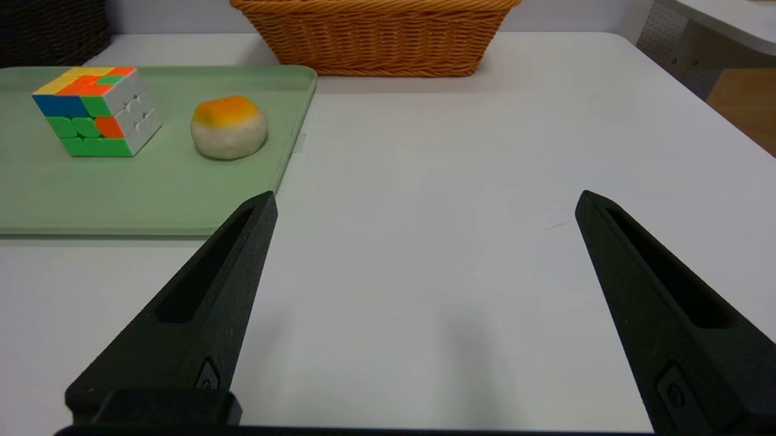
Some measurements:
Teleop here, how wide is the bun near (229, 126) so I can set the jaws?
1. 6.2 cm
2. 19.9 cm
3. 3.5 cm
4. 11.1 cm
1

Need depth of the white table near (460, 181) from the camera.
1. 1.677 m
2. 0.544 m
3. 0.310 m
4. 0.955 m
3

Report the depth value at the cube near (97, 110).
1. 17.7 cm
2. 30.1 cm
2

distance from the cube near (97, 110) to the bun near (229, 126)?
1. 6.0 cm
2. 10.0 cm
2

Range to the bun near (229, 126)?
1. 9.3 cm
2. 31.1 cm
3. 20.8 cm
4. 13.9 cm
2

